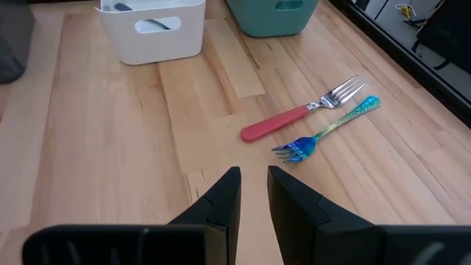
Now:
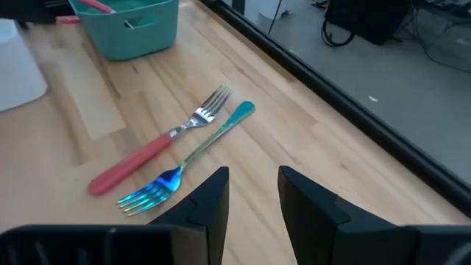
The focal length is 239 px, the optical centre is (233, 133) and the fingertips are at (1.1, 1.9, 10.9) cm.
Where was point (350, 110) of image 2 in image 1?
out of view
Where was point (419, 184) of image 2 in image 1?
out of view
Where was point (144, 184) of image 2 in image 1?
[285, 143]
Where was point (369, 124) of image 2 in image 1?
out of view
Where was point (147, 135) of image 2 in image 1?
[284, 104]
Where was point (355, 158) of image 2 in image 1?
out of view
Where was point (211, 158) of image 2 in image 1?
[341, 137]
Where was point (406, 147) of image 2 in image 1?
out of view
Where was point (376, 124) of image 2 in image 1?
out of view
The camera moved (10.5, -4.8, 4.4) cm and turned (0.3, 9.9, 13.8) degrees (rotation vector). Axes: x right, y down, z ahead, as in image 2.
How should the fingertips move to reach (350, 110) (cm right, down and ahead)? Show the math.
Match in image 1: out of view, so can't triangulate
Estimated depth ≈ 32.1 cm
Right of the camera = (x − centre x) × depth ÷ focal length = (350 − 233) × 32.1 ÷ 239 = 15.7 cm
Down from the camera = (y − centre y) × depth ÷ focal length = (110 − 133) × 32.1 ÷ 239 = -3.1 cm
Offset = (right, down, depth) − fingertips = (15.7, -3.1, 32.1) − (1.1, 1.9, 10.9) = (14.6, -5.0, 21.2) cm
Between the fingers? no
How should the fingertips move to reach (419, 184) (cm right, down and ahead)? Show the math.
Match in image 1: out of view, so can't triangulate
Estimated depth ≈ 27.2 cm
Right of the camera ≈ 21.4 cm
Down from the camera ≈ 5.8 cm
Offset = (right, down, depth) − fingertips = (21.4, 5.8, 27.2) − (1.1, 1.9, 10.9) = (20.3, 3.9, 16.3) cm
Between the fingers? no
